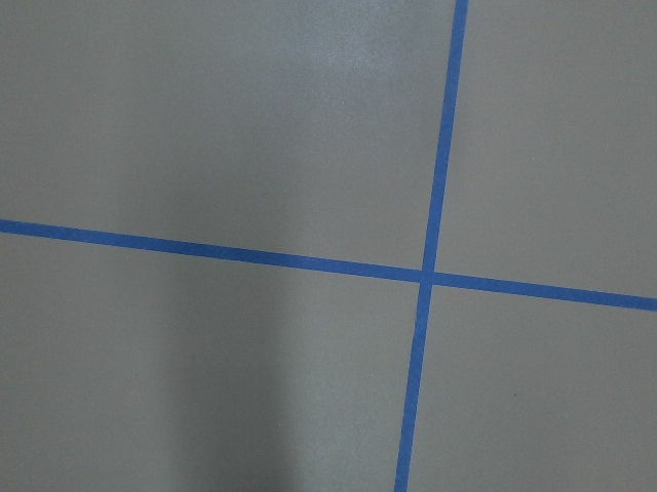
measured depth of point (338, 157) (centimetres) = 36.7
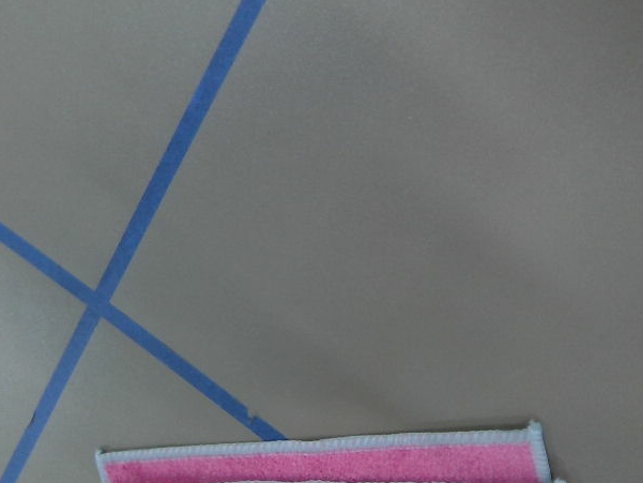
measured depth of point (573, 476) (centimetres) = 22.7
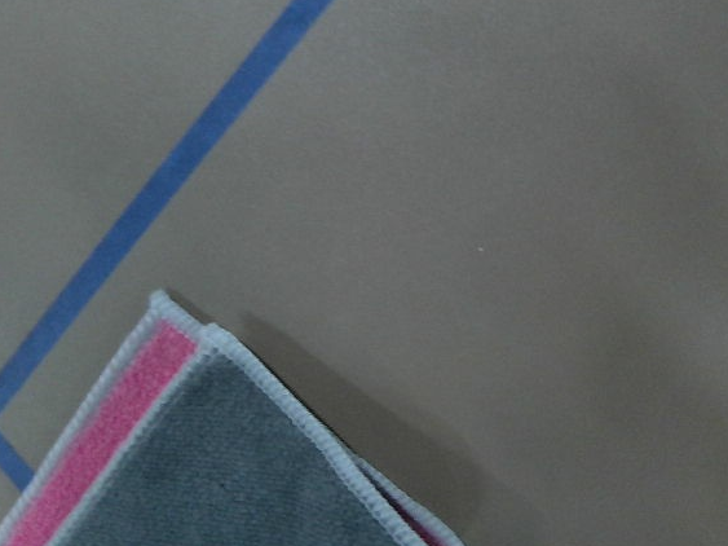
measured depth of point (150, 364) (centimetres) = 19.8
